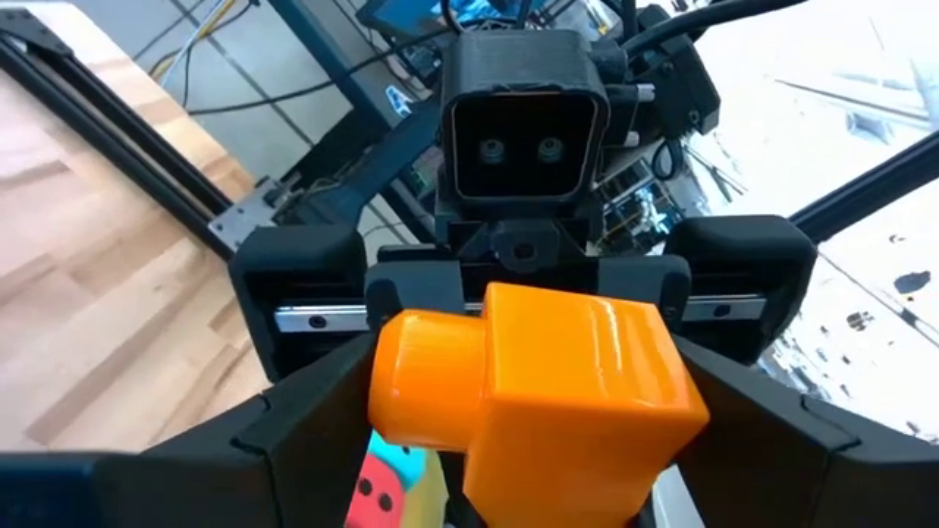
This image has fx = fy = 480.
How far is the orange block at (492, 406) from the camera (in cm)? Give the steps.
True size ≈ 6.0 cm
Edges: (370, 406), (703, 406)
Apparent size = 703 - 370 = 333 px
Depth = focal length × true size / apparent size = 480 × 6.0 / 333 = 8.6 cm
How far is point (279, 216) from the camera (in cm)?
63.8
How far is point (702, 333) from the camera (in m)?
0.175
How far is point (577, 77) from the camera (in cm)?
14.0
